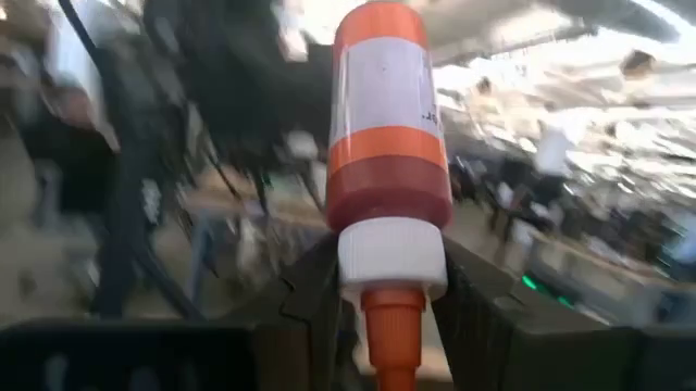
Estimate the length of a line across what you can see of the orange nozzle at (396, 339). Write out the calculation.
Real size ≈ 1.2 cm
Opposite edges: (368, 339), (420, 339)
Size in the image = 420 − 368 = 52 px
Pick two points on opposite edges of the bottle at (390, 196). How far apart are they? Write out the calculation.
Real size ≈ 3.3 cm
Opposite edges: (326, 196), (450, 196)
Size in the image = 450 − 326 = 124 px
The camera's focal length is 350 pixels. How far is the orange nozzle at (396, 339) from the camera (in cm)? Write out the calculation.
Depth = focal length × real size ÷ size in the image = 350 × 1.2 ÷ 52 = 8.1 cm
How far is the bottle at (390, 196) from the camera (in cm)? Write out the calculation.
Depth = focal length × real size ÷ size in the image = 350 × 3.3 ÷ 124 = 9.3 cm
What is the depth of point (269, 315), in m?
0.061
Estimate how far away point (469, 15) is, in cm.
364.5
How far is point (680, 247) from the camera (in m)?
3.093
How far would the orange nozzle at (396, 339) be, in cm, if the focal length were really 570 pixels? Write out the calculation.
Depth = focal length × real size ÷ size in the image = 570 × 1.2 ÷ 52 = 13.2 cm
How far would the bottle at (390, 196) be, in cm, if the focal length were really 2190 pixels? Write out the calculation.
Depth = focal length × real size ÷ size in the image = 2190 × 3.3 ÷ 124 = 58.3 cm
